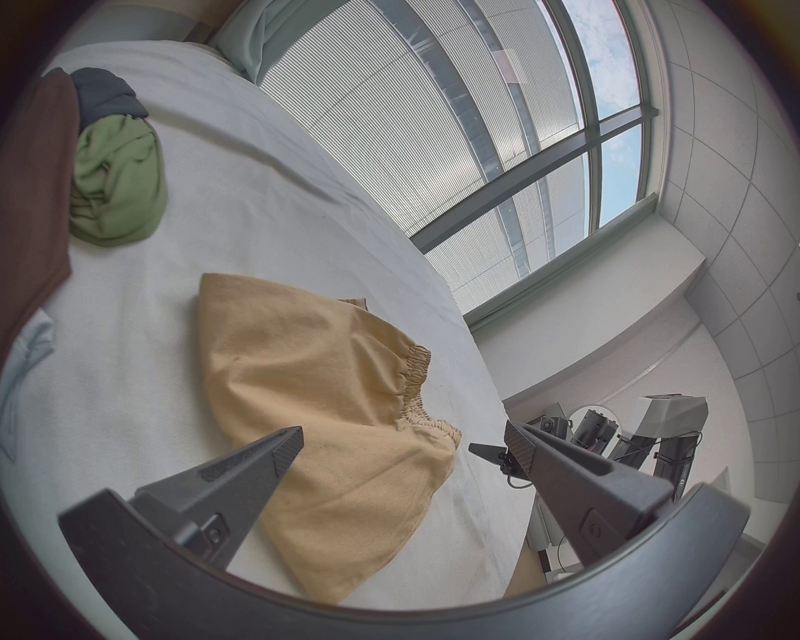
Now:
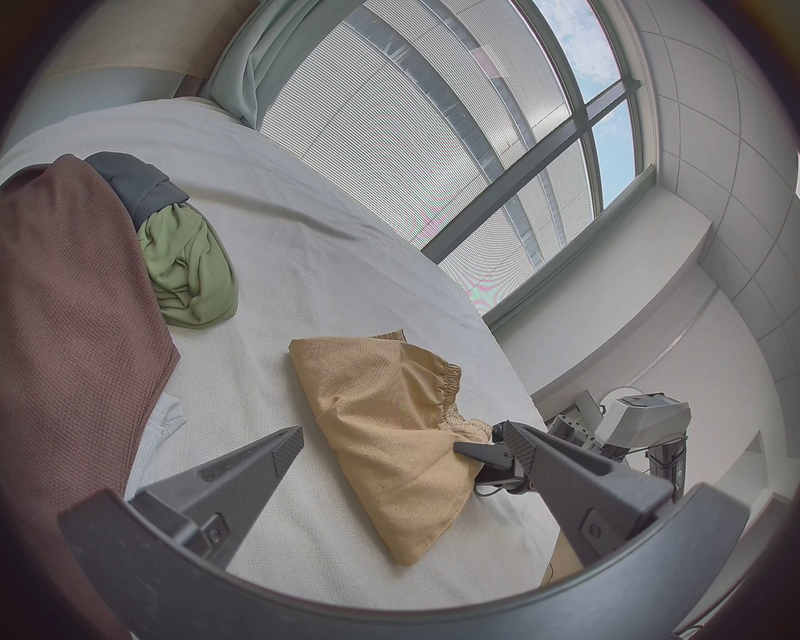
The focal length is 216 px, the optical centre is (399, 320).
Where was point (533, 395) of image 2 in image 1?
[504, 401]
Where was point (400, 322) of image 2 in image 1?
[366, 293]
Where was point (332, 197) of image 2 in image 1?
[321, 161]
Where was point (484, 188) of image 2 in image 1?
[480, 187]
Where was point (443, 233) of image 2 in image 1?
[435, 224]
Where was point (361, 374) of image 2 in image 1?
[283, 333]
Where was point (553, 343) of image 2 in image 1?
[530, 352]
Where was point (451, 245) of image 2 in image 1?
[442, 236]
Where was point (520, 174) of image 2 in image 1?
[519, 178]
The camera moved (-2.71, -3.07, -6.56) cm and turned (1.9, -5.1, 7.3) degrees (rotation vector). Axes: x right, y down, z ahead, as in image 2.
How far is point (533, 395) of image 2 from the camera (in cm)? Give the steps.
In image 1: (504, 401)
Lens distortion: too large to triangulate
Depth by eye ≈ 177.9 cm
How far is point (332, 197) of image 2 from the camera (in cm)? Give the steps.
In image 1: (321, 161)
Lens distortion: too large to triangulate
Depth by eye ≈ 70.8 cm
